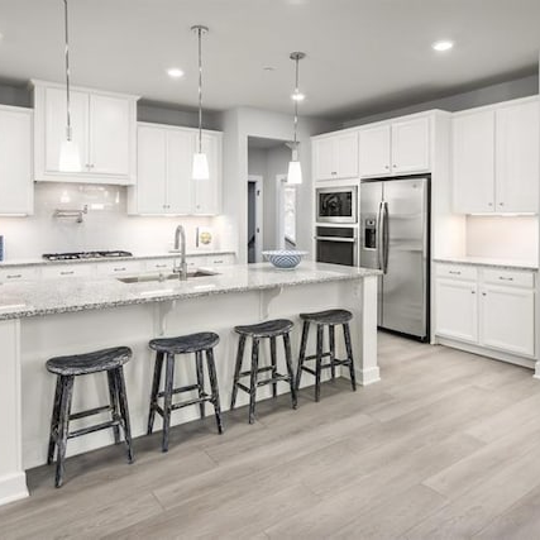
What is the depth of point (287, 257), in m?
3.84
